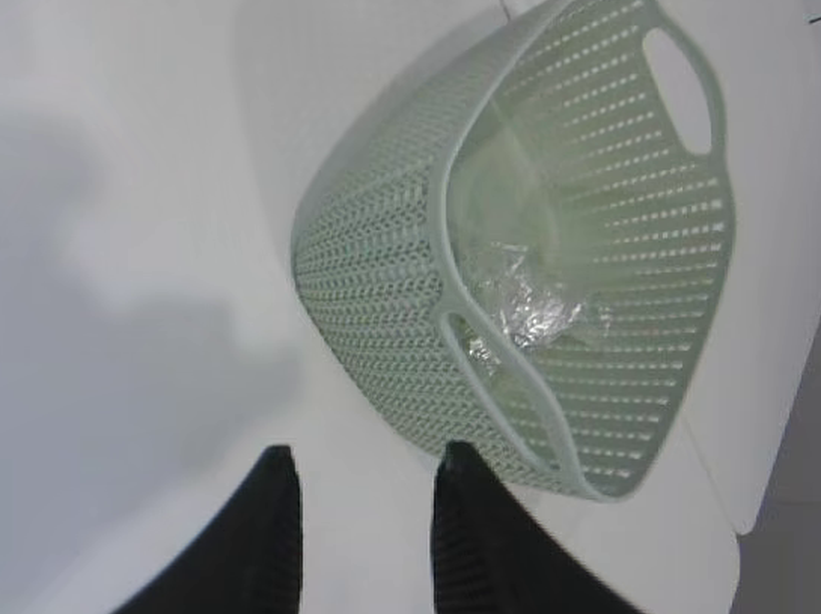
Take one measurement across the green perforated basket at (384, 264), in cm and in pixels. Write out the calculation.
Real size ≈ 18.2 cm
Opposite edges: (341, 141), (722, 287)
Apparent size = √((722 - 341)² + (287 - 141)²) = 408 px
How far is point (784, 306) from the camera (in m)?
0.638
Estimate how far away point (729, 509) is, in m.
0.517
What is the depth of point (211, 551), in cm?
8.5
